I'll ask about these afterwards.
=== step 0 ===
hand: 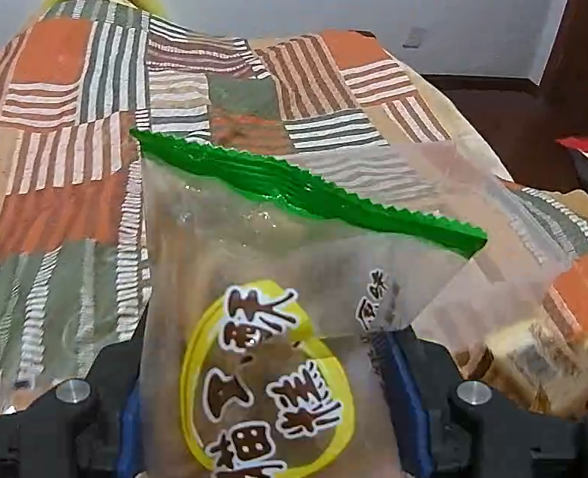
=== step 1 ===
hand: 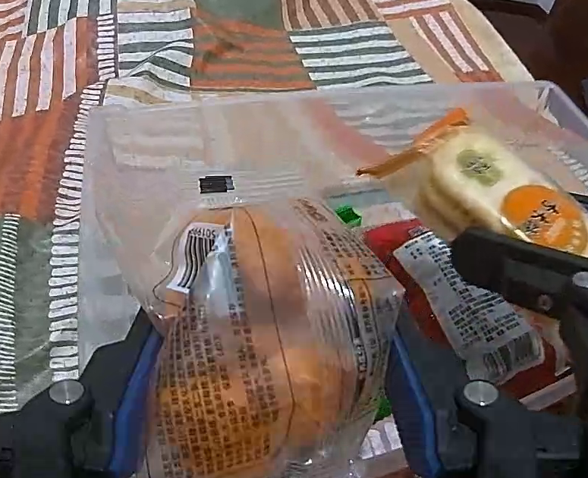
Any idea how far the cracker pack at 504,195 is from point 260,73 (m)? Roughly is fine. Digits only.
0.3
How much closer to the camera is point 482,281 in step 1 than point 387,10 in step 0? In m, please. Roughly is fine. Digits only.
1.5
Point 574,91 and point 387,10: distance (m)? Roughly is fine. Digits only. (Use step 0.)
1.0
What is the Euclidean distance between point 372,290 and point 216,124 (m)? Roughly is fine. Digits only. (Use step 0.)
0.5
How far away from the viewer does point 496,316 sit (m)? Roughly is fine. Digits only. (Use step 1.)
0.2
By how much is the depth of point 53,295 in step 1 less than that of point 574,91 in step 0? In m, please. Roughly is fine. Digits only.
1.7
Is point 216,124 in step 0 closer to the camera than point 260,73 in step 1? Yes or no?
No.
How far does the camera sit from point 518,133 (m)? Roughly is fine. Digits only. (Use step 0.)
1.9
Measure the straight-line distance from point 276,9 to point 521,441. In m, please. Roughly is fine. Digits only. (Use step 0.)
1.7
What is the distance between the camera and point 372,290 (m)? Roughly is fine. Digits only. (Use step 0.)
0.1
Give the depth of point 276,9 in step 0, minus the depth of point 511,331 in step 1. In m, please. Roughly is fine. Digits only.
1.4
